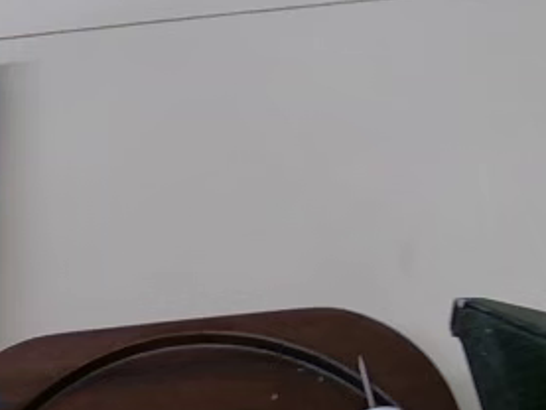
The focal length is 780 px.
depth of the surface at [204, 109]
204 mm
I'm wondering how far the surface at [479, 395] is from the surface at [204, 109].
118 mm
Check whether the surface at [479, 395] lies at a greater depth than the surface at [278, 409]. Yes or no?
no
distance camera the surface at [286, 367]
145 mm
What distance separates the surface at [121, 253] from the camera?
170 mm
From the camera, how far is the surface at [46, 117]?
198 mm
